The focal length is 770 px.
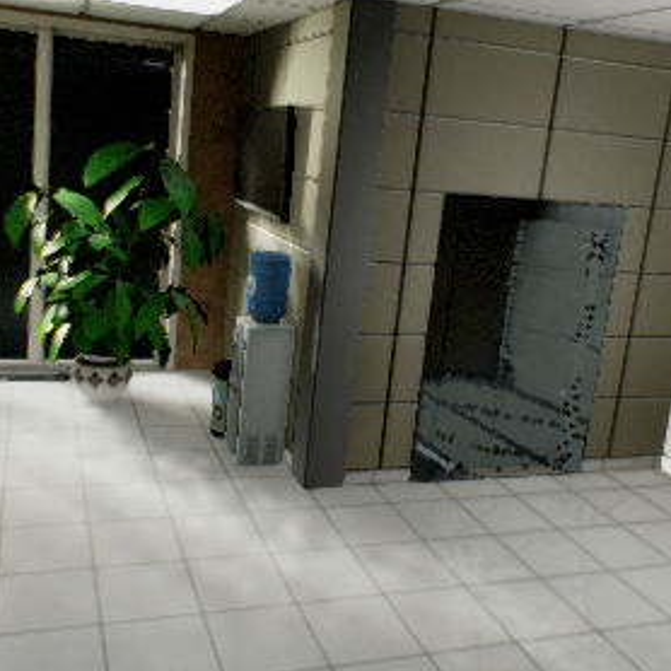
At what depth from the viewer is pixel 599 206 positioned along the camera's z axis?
5722 millimetres

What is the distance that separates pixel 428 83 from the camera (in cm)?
502

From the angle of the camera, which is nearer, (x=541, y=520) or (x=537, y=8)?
(x=537, y=8)

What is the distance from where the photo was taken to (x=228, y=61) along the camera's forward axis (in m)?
7.10

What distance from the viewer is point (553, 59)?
5304 mm

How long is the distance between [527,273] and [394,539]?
2.21 meters

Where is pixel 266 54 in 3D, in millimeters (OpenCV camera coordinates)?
(-606, -2437, 6476)

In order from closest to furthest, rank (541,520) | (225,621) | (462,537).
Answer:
1. (225,621)
2. (462,537)
3. (541,520)

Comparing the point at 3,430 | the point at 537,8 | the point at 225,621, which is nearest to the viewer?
the point at 225,621

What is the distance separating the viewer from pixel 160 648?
3662 mm

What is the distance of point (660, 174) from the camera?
19.3 feet

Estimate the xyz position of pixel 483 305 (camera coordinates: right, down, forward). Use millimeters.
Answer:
(1072, -243, 5763)

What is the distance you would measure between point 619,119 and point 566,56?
0.65 meters

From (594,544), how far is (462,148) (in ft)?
8.96

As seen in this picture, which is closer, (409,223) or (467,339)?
(409,223)

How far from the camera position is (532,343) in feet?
19.7

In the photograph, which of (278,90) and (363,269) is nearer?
(363,269)

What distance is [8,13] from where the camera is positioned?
6294mm

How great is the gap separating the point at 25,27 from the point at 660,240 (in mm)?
5617

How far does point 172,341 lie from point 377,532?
3.44m

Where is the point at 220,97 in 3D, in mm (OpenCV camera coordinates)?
(-1107, -2283, 7166)

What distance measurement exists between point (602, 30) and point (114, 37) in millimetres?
4205

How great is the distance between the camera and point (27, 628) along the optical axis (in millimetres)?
3665
